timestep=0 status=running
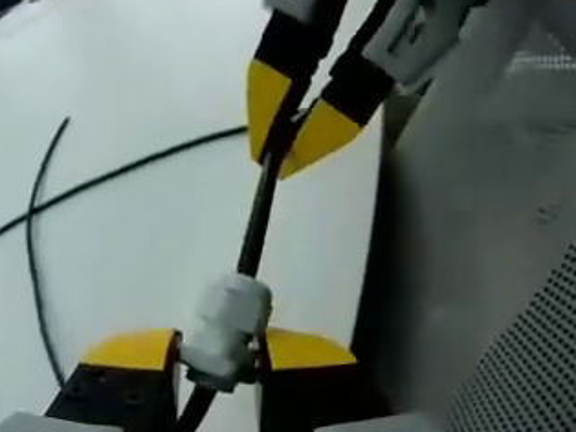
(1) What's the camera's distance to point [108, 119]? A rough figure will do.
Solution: approximately 16 inches
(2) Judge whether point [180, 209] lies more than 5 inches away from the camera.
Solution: yes
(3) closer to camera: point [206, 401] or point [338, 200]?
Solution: point [206, 401]
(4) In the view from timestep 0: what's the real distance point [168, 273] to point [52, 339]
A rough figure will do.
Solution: approximately 4 inches
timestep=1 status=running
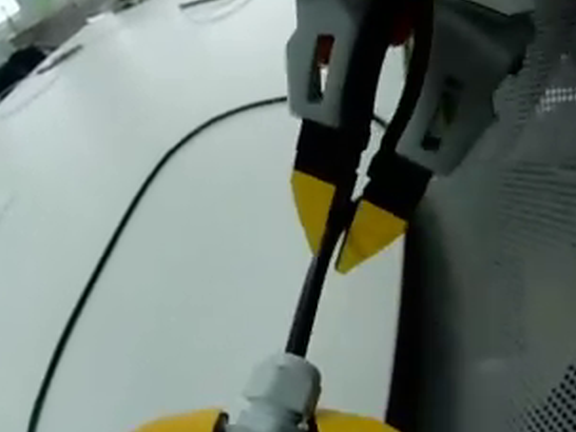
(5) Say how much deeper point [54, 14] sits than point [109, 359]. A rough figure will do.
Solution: approximately 68 inches
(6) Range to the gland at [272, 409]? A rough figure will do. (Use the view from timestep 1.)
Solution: approximately 4 inches
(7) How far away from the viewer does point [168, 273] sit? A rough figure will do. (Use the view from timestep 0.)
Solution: approximately 11 inches
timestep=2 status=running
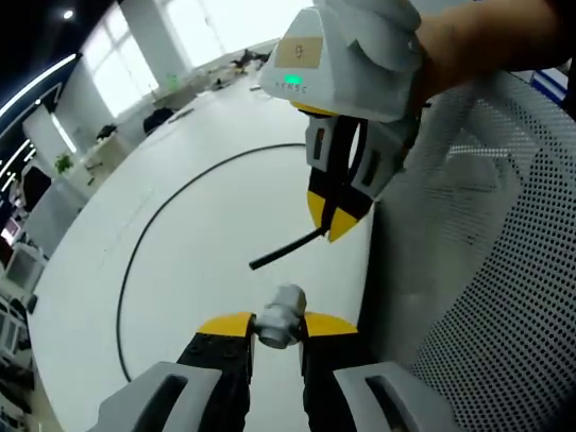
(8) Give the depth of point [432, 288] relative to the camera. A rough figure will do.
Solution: approximately 8 inches
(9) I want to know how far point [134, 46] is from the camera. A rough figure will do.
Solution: approximately 73 inches
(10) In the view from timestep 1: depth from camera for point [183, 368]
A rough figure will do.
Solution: approximately 10 inches
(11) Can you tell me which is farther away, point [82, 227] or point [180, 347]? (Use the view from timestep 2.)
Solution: point [82, 227]
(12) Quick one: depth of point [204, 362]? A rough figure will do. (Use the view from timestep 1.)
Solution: approximately 10 inches
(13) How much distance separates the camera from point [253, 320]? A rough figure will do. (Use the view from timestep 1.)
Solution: approximately 11 inches
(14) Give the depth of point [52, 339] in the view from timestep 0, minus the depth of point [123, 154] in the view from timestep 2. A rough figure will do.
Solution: -93 inches
